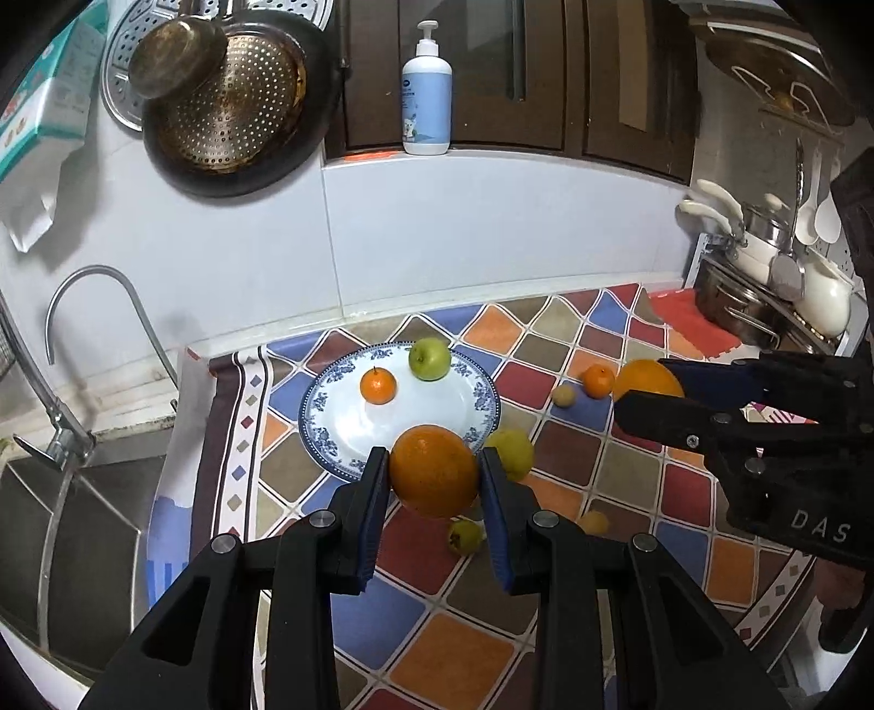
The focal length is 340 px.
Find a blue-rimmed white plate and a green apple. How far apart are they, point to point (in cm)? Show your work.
Blue-rimmed white plate: at (341, 427), depth ≈ 34.4 cm
Green apple: at (429, 353), depth ≈ 37.9 cm
Offset in the image plane ≈ 12.2 cm
Depth offset = 37.9 - 34.4 = 3.5 cm
Total distance = √(offset in the image plane² + depth offset²) = √(12.2² + 3.5²) = 12.7 cm
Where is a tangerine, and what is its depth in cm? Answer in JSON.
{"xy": [432, 467], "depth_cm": 10.4}
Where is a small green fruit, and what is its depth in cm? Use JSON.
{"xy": [465, 536], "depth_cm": 23.4}
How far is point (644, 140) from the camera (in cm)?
43.5
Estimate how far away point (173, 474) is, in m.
0.271
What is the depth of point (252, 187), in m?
0.286
